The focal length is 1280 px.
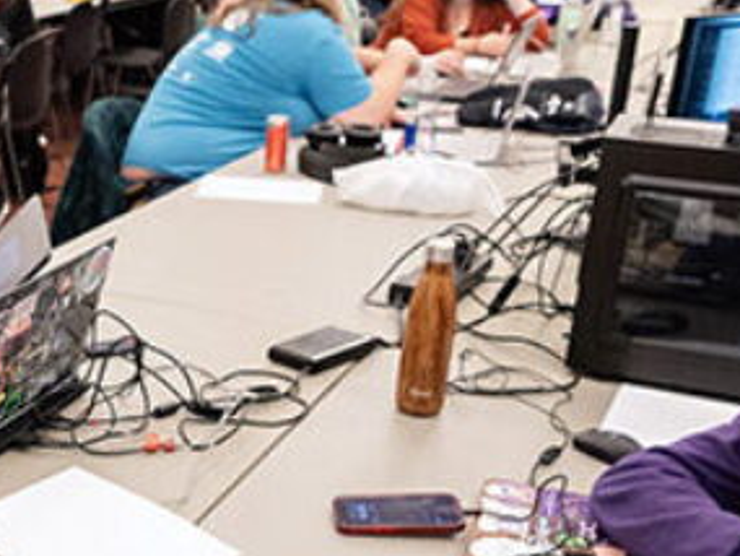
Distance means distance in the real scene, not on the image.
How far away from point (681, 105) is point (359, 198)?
95cm

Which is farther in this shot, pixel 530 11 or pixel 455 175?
pixel 530 11

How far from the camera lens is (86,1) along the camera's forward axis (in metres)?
6.73

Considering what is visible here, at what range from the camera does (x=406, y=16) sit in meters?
5.55

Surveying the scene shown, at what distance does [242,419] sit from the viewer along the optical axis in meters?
2.05

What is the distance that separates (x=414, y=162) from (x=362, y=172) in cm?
13

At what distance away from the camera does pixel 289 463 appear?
6.30 feet

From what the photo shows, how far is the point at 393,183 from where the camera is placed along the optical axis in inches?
127

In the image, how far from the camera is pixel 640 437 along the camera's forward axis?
2.10m

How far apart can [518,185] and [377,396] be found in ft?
5.06

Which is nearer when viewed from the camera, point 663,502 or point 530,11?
point 663,502

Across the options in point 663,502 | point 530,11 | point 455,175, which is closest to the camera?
point 663,502

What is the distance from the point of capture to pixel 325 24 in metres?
3.87

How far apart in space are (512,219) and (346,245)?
1.64 ft

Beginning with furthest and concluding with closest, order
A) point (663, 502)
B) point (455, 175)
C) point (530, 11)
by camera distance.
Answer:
point (530, 11) > point (455, 175) > point (663, 502)

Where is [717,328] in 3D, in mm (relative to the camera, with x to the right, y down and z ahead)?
(541, 86, 2299)

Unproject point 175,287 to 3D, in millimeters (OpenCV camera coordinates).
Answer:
(-411, 19, 2630)

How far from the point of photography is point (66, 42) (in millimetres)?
6270

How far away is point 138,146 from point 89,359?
1701mm

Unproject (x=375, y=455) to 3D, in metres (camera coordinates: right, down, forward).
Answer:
(-0.01, 0.27, 1.97)

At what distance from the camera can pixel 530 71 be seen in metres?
5.23

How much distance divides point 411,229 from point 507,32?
8.97ft
